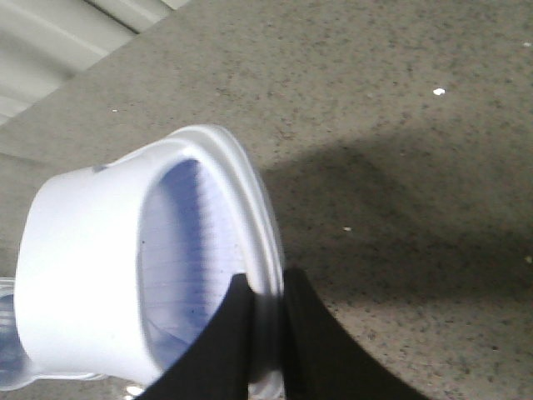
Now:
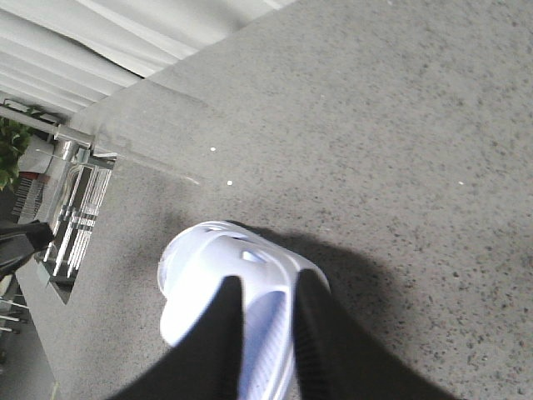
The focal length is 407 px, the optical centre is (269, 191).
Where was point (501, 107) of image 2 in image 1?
[284, 95]
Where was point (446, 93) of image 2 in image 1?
[249, 94]
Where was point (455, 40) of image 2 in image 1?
[248, 56]
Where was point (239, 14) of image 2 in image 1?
[69, 65]
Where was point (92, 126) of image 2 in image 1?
out of view
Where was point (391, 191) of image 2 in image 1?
hidden
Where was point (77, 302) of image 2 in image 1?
out of view
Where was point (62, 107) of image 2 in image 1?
out of view
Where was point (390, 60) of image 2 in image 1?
[205, 79]
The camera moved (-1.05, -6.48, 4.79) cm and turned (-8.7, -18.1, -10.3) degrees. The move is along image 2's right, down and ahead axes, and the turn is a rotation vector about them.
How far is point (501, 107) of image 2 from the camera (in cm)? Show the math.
Same point in image 1: (284, 95)
Lens distortion: small
With the camera's turn undone = (284, 95) rotated by (8.7, 18.1, 10.3) degrees = (449, 34)
Disparity in y = 34 - 107 = -73 px
Pixels from centre = 34 - 191 = -157 px
Depth = (focal length * move down - pixels from centre * move ahead) / disparity = (407 * (-6.48) - (-157) * 4.79) / (-73) = (-2637.36 - (-752.03)) / (-73) = -1885.33 / (-73) = 25.8 cm
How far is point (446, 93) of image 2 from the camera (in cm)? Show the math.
Same point in image 1: (249, 94)
Lens distortion: small
With the camera's turn undone = (249, 94) rotated by (8.7, 18.1, 10.3) degrees = (408, 30)
Disparity in y = 30 - 93 = -63 px
Pixels from centre = 30 - 191 = -161 px
Depth = (focal length * move down - pixels from centre * move ahead) / disparity = (407 * (-6.48) - (-161) * 4.79) / (-63) = (-2637.36 - (-771.19)) / (-63) = -1866.17 / (-63) = 29.6 cm
